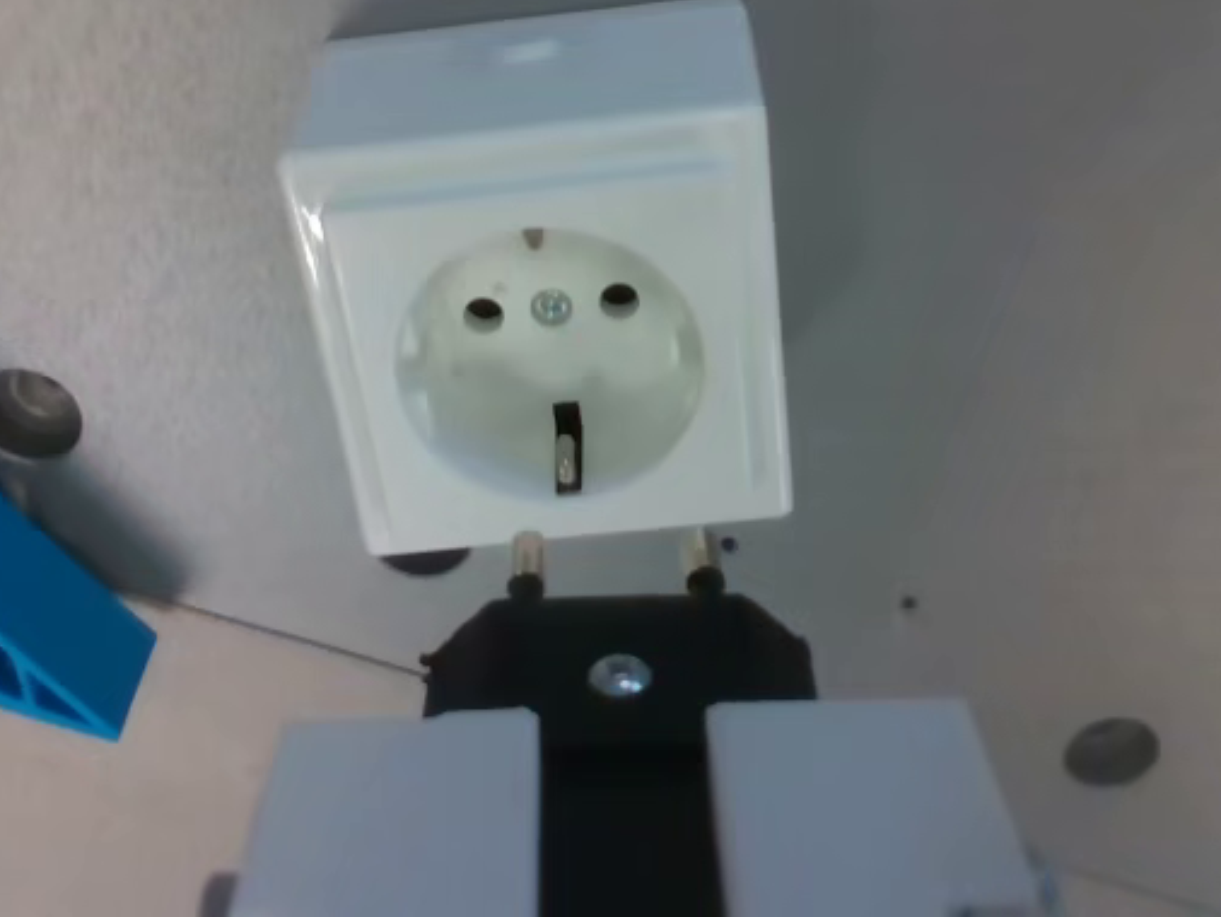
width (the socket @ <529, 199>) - 0.057 meters
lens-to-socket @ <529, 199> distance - 0.177 meters
